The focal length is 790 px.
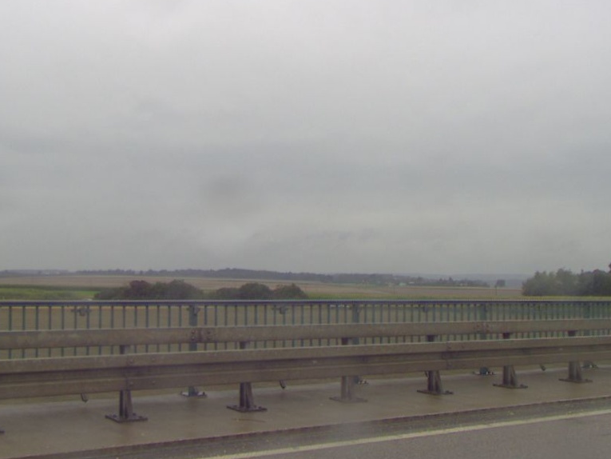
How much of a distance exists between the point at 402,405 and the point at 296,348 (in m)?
1.18

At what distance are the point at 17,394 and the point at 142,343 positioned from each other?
54.7 inches

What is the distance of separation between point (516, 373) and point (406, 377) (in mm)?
1718

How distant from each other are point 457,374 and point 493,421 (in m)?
2.79

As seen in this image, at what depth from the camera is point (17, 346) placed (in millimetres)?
7254

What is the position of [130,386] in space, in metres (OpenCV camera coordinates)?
(-1.81, 1.56, 7.92)

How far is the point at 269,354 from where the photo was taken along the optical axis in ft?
25.6

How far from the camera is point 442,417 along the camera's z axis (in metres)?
7.93

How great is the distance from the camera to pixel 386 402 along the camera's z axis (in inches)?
319

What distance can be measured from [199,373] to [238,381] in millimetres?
623

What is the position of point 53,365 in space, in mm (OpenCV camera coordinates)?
(-2139, 1106, 6446)

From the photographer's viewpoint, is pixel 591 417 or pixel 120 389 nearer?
pixel 120 389

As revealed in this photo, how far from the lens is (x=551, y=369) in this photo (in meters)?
11.2

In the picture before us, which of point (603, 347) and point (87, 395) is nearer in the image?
point (87, 395)

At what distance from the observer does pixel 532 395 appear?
9.17 meters

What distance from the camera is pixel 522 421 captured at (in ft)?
25.3

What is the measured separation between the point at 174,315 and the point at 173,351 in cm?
124

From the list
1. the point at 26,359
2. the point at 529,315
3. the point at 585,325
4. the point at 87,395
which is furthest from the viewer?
the point at 585,325

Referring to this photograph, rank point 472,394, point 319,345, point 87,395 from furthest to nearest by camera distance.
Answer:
point 472,394, point 319,345, point 87,395

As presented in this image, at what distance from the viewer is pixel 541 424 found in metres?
7.70

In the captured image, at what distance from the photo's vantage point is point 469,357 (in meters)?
9.45

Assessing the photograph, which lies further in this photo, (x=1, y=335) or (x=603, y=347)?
(x=603, y=347)

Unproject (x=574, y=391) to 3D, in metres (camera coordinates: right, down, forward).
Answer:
(3.10, 1.83, 9.62)
